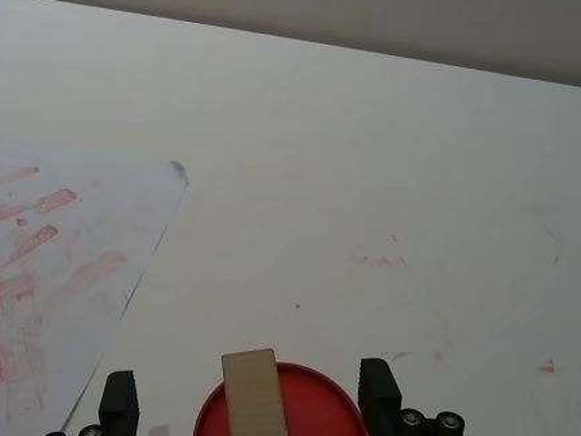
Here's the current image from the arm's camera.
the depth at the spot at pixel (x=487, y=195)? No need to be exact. I'd say 29cm.
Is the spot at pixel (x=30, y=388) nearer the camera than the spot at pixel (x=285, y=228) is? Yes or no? yes
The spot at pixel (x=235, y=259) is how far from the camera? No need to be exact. The camera is 26cm from the spot at pixel (x=235, y=259).
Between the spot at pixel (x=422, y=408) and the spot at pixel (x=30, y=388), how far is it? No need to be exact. Around 16cm, point to point.
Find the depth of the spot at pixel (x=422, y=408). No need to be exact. Estimated at 21cm.
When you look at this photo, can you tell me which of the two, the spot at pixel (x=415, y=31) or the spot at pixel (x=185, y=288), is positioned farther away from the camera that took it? Farther: the spot at pixel (x=415, y=31)
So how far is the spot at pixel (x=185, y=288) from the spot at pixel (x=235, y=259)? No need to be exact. Approximately 3cm.
